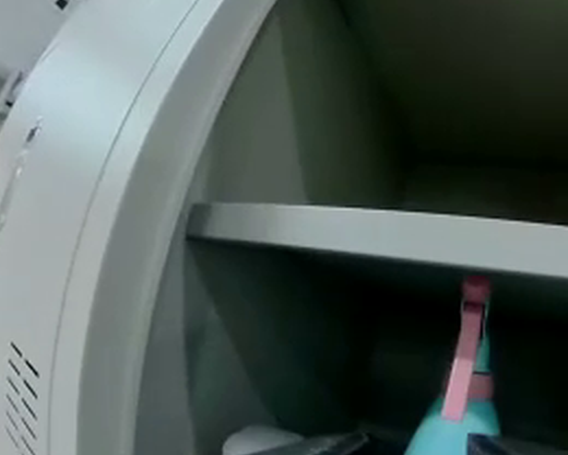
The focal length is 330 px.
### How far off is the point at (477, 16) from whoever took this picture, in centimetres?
22.9 centimetres

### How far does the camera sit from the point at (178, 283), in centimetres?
20.4 centimetres

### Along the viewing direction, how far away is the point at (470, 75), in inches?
12.0 inches

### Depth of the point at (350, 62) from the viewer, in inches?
13.1 inches

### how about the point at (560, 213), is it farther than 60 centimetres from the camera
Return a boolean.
false

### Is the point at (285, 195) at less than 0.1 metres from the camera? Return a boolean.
false

